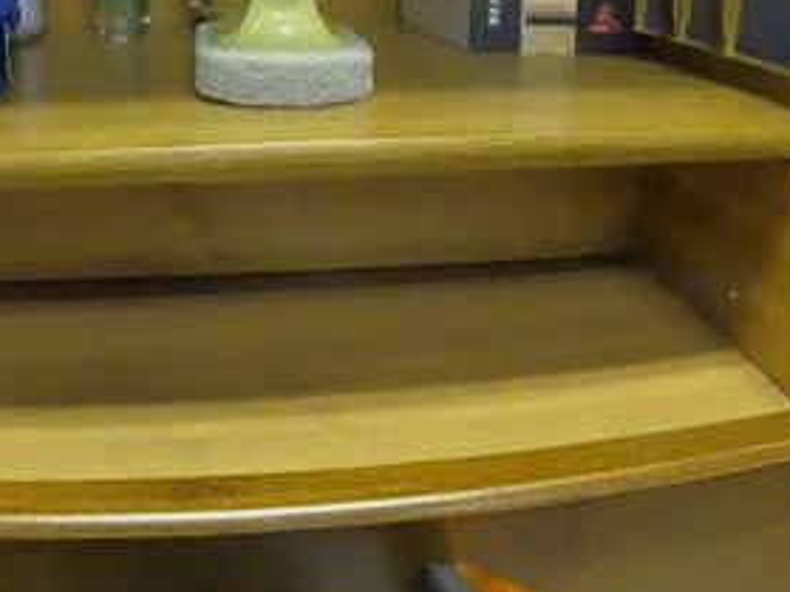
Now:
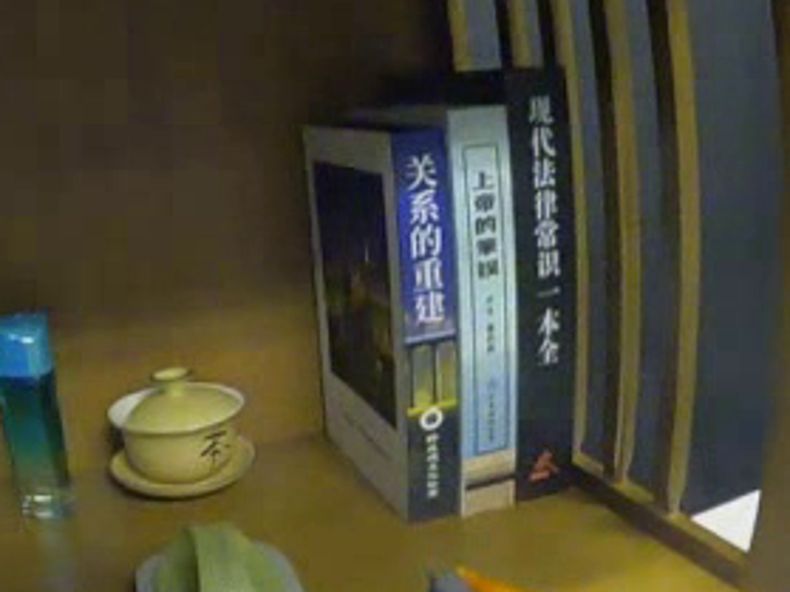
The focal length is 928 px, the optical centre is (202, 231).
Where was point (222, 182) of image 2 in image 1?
out of view
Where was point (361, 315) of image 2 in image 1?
out of view
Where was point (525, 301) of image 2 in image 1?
out of view
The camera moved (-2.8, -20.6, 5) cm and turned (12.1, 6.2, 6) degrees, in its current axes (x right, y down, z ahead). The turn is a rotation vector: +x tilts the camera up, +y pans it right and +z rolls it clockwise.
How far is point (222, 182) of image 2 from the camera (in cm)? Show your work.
Same point in image 1: out of view, so can't triangulate
Depth by eye ≈ 61.3 cm
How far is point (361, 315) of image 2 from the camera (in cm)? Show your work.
Same point in image 1: out of view, so can't triangulate
Depth by eye ≈ 53.7 cm
